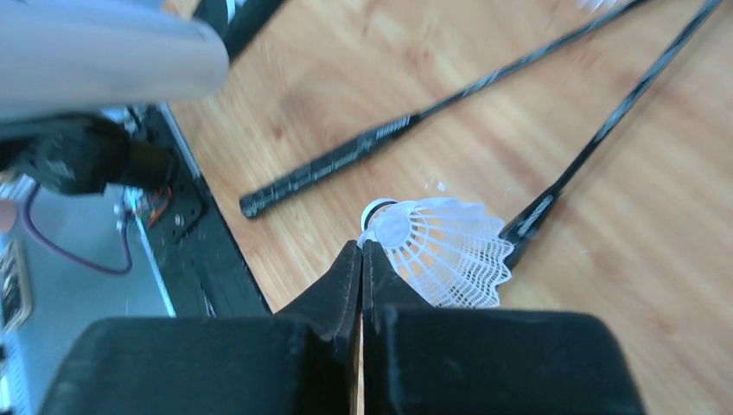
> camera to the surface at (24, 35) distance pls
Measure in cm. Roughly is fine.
20 centimeters
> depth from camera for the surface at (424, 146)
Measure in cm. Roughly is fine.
33 centimeters
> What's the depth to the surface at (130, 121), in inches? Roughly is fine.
21 inches
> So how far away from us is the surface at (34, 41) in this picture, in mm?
204 millimeters
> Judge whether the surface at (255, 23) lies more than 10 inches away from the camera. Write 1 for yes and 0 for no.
1
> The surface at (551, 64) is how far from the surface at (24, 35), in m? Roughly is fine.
0.34 meters
